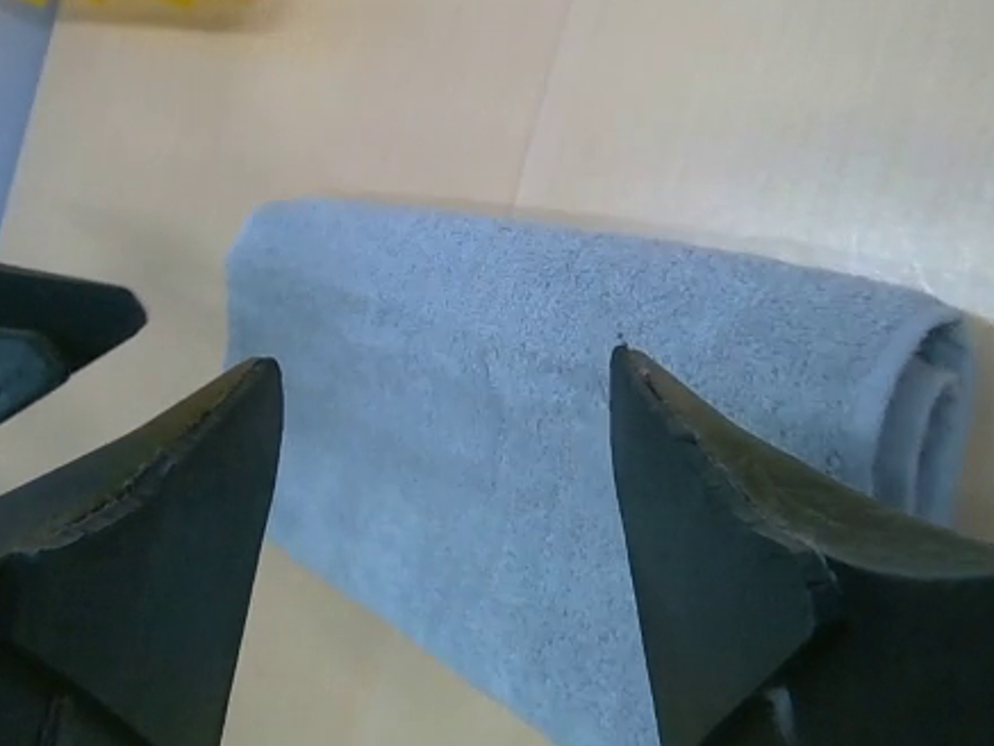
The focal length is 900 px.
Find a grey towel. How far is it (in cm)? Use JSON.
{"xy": [442, 344], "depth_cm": 26.8}
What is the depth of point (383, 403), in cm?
28.7
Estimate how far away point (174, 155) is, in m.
0.469
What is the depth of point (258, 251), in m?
0.351
